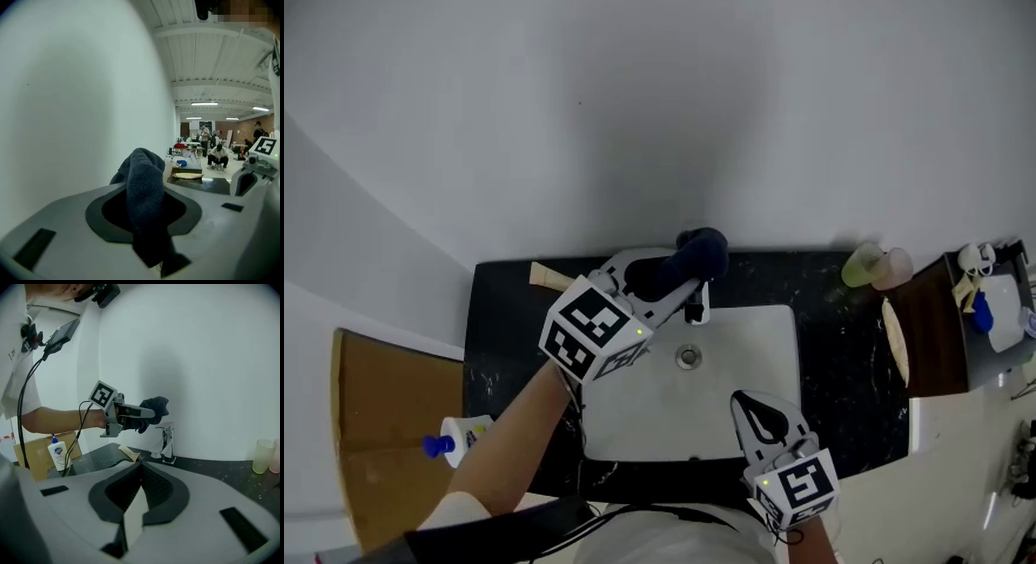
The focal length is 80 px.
Q1. depth from camera for the faucet located at column 167, row 442
Answer in cm. Round it. Number only.
A1. 30

Q2. How much greater is the camera distance to the point at column 88, row 376 than to the point at column 188, row 383? Answer in cm. Round it. Number only.
A2. 27

Q3. Range to the point at column 168, row 362? Answer in cm. Round it. Number only.
A3. 32

Q4. Roughly how far is the point at column 151, row 348 from the faucet located at column 167, row 442 in the actual scene? Answer in cm. Round it. Number only.
A4. 47

Q5. Between the point at column 211, row 391 and the point at column 151, row 348, how much farther out is the latter? Answer in cm. Round it. Number only.
A5. 9

